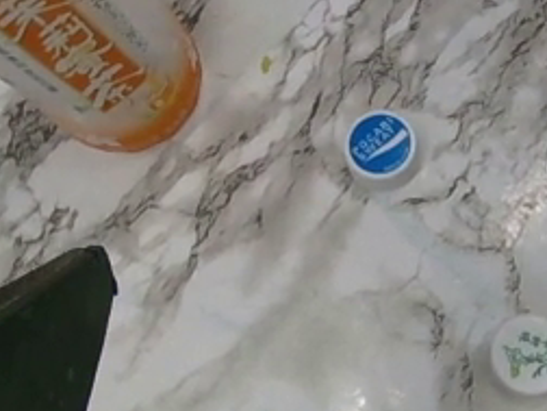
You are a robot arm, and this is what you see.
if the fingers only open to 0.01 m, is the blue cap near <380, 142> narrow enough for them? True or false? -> False
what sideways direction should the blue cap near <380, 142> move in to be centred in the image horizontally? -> Left
